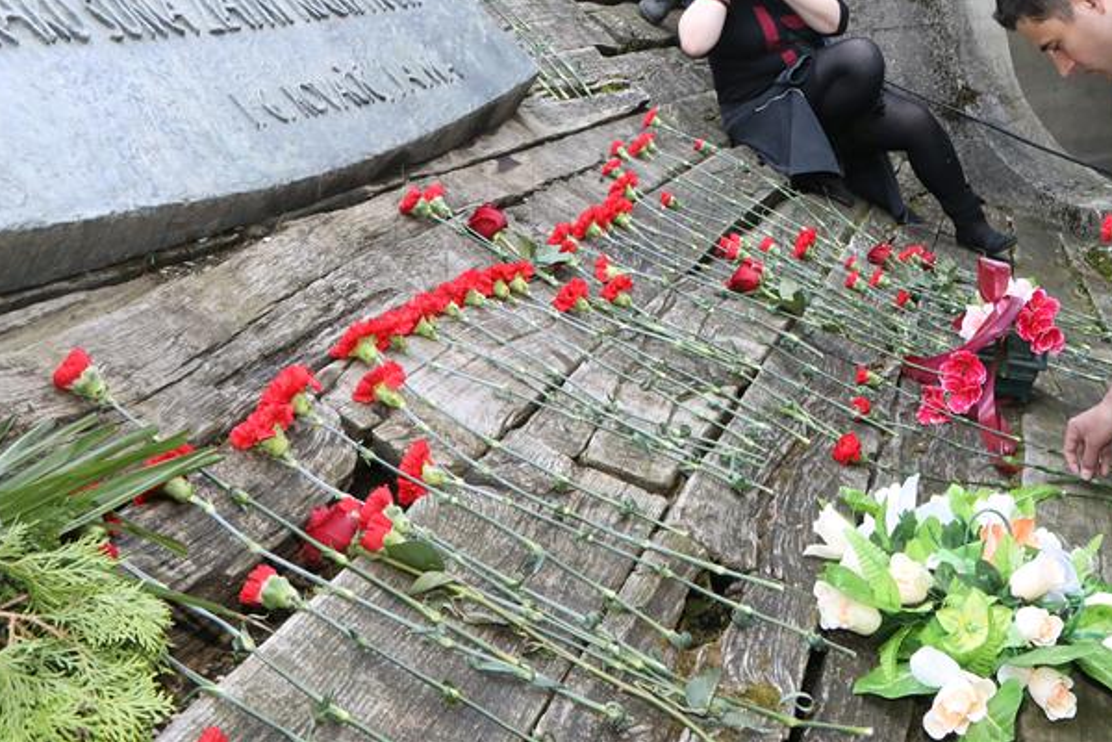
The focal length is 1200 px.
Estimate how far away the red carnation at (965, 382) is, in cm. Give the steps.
Endpoints: (962, 350), (962, 415)
Actual size ≈ 13.0 cm
Size in pixels = 415 - 350 = 65 px
Depth = focal length × actual size / size in pixels = 1200 × 13.0 / 65 = 240.0 cm
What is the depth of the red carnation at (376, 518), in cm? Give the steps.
Endpoints: (382, 485), (371, 552)
Actual size ≈ 8.7 cm
Size in pixels = √((382 - 371)² + (552 - 485)²) = 68 px
Depth = focal length × actual size / size in pixels = 1200 × 8.7 / 68 = 153.5 cm
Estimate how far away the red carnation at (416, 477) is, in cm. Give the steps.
Endpoints: (418, 438), (405, 508)
Actual size ≈ 10.2 cm
Size in pixels = √((418 - 405)² + (508 - 438)²) = 71 px
Depth = focal length × actual size / size in pixels = 1200 × 10.2 / 71 = 172.4 cm
